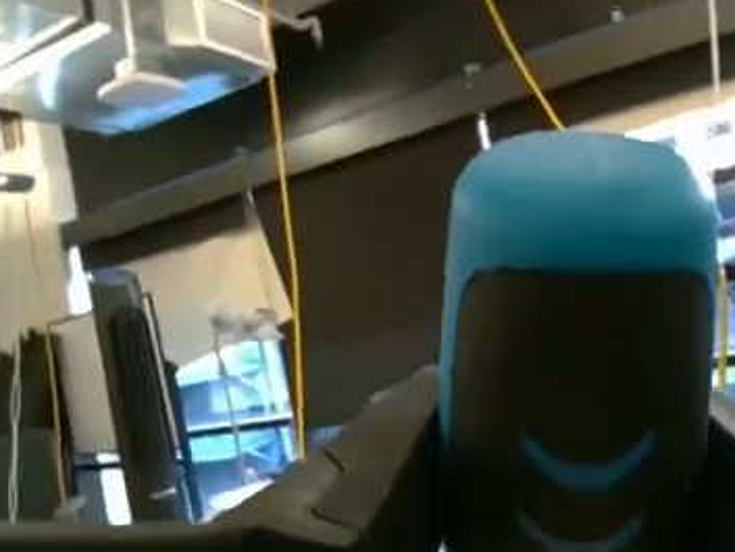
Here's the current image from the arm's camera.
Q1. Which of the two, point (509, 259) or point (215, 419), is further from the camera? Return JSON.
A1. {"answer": "point (215, 419)"}

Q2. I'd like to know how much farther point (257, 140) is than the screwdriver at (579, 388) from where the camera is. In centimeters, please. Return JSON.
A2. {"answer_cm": 405}

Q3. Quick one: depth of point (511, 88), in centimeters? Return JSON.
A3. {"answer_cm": 339}

